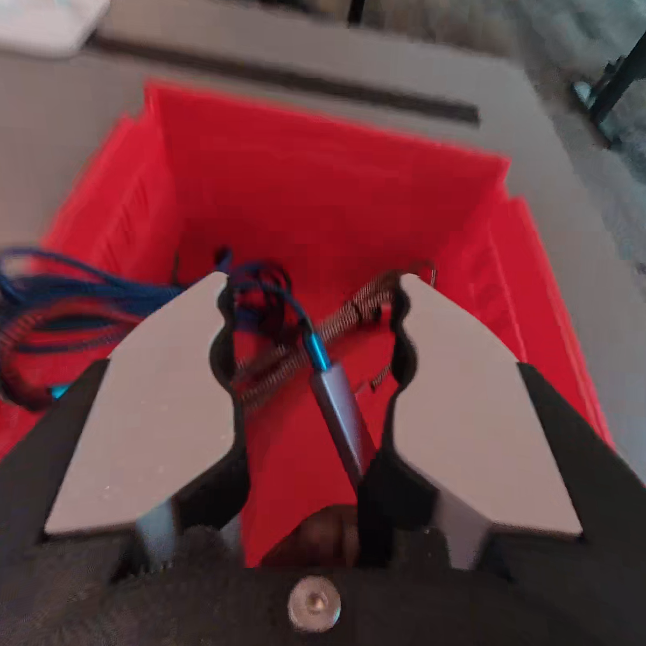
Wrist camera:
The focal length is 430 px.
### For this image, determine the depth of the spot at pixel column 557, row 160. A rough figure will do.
47 cm

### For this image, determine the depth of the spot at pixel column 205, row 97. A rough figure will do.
23 cm

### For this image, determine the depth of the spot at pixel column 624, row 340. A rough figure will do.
34 cm

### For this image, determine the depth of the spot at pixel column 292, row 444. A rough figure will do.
24 cm

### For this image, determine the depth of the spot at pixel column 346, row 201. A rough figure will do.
28 cm

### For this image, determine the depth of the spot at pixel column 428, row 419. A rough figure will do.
8 cm

